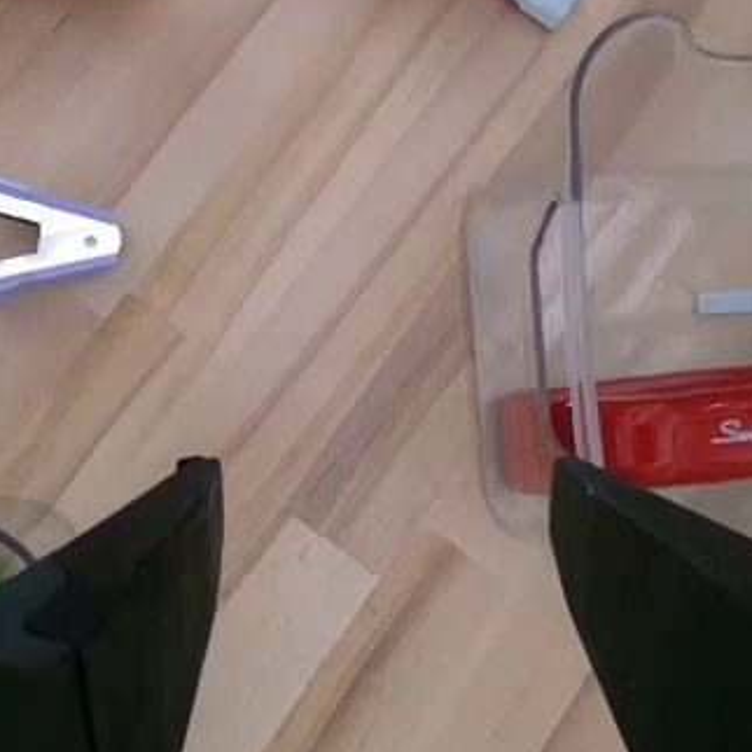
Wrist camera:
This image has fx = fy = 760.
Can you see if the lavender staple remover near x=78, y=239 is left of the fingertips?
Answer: Yes
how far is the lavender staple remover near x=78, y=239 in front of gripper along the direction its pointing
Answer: 16.1 cm
